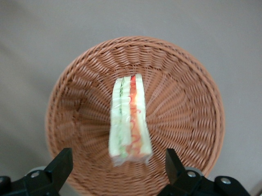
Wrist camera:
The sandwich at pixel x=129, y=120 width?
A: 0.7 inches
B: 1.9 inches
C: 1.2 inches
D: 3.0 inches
B: 1.9 inches

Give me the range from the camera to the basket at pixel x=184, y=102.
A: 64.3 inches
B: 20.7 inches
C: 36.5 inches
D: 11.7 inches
D: 11.7 inches

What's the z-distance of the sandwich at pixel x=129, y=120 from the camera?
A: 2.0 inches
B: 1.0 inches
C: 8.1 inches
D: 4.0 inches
C: 8.1 inches

